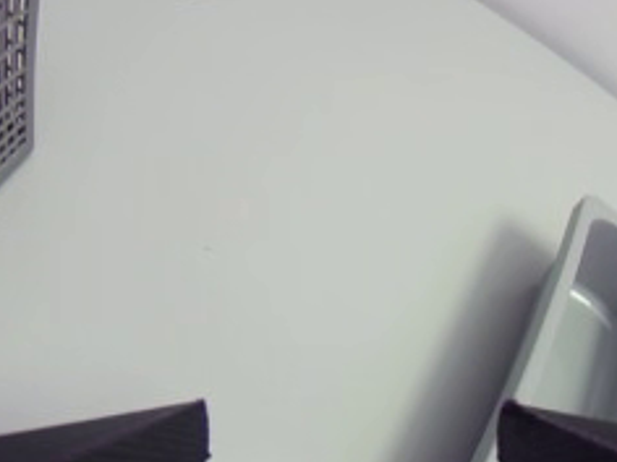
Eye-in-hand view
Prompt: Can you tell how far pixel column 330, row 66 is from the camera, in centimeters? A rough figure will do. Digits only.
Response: 41

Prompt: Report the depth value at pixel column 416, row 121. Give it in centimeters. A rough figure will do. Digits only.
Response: 40

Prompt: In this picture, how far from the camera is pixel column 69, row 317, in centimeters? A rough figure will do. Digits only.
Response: 24

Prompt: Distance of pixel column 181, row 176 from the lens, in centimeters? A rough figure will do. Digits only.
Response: 31

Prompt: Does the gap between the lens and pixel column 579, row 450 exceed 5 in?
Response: No.

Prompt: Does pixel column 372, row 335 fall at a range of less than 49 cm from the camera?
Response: Yes.

